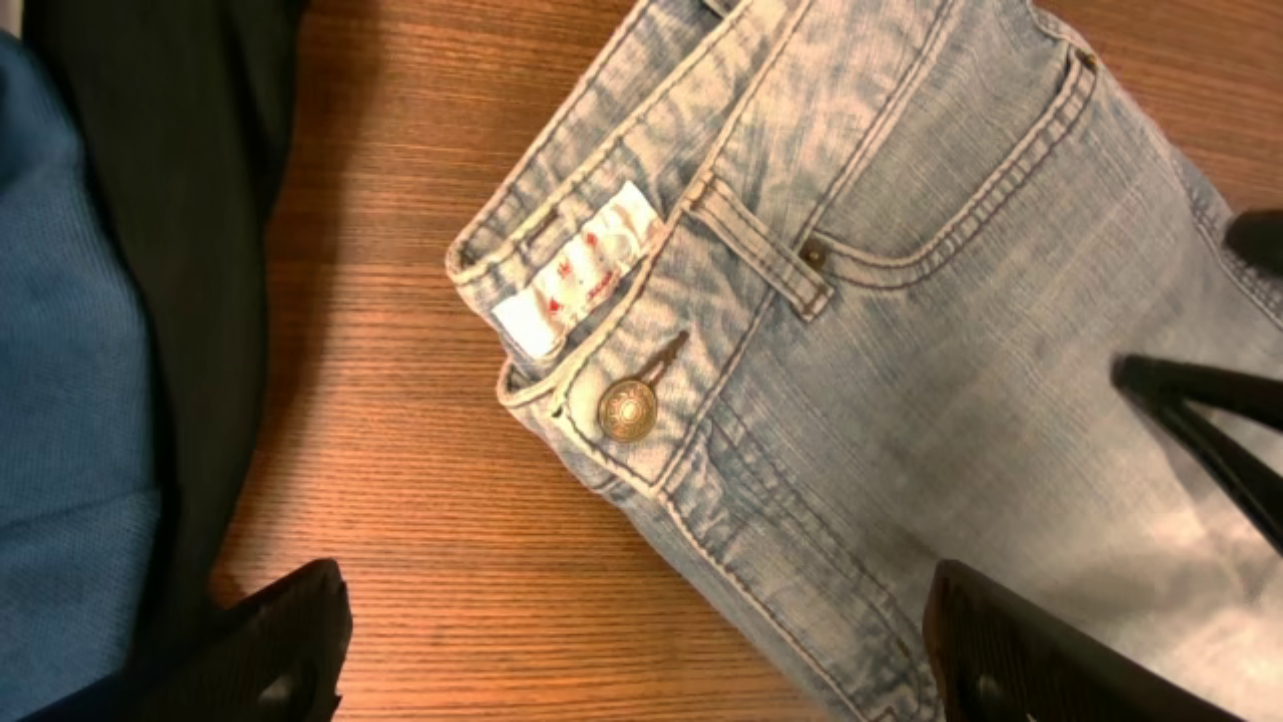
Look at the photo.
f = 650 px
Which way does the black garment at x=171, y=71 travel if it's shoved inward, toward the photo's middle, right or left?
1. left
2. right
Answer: 2
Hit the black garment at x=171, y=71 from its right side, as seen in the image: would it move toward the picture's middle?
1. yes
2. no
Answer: 2
